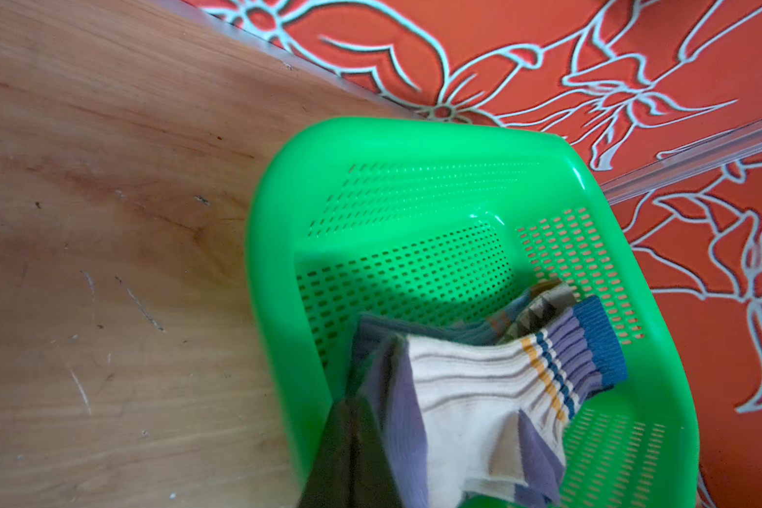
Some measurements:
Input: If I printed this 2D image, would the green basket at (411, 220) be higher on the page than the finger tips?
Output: Yes.
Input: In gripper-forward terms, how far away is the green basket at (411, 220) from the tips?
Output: 0.167 metres.
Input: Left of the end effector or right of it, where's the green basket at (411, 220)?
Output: Right.
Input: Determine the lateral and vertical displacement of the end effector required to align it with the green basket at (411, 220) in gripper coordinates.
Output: 0.050 metres right; 0.022 metres down.
